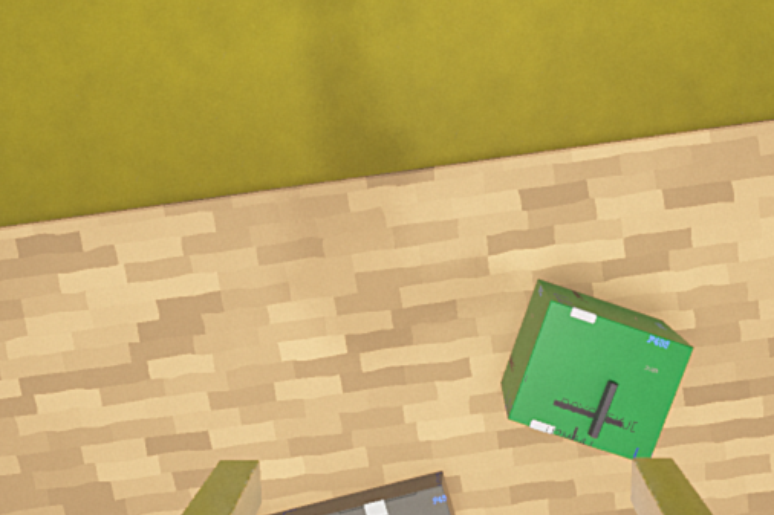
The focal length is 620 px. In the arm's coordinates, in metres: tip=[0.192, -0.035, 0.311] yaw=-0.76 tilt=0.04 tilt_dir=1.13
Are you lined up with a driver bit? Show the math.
Driver bit: pixel (603, 408)
Going straight down, the gripper lands at: (451, 225)
Offset right in the picture ≈ 0.100 m
Offset up in the picture ≈ -0.111 m
Picture right, in the arm's axes = (cos(yaw), sin(yaw)) = (cos(-0.76), sin(-0.76)) = (0.725, -0.689)
Picture up, in the arm's axes = (-sin(yaw), cos(yaw)) = (0.689, 0.725)
Move = offset right × picture right + offset up × picture up = 0.100 × (0.725, -0.689) + (-0.111) × (0.689, 0.725) = (-0.004, -0.149) m
Target = tip + move = (0.192, -0.035) + (-0.004, -0.149) = (0.188, -0.184) m
Distance to move = √((-0.004)² + (-0.149)²) = 0.149 m
Lined up (within 0.02 m)? 0.149 ≥ 0.02, so no
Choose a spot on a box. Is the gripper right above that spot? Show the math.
Box: pixel (582, 364)
Going straight down, the gripper lands at: (451, 225)
Offset right in the picture ≈ 0.086 m
Offset up in the picture ≈ -0.084 m
Picture right, in the arm's axes = (cos(yaw), sin(yaw)) = (cos(-0.76), sin(-0.76)) = (0.725, -0.689)
Picture up, in the arm's axes = (-sin(yaw), cos(yaw)) = (0.689, 0.725)
Move = offset right × picture right + offset up × picture up = 0.086 × (0.725, -0.689) + (-0.084) × (0.689, 0.725) = (0.004, -0.120) m
Target = tip + move = (0.192, -0.035) + (0.004, -0.120) = (0.196, -0.155) m
Distance to move = √(0.004² + (-0.120)²) = 0.120 m
Lined up (within 0.02 m)? 0.120 ≥ 0.02, so no
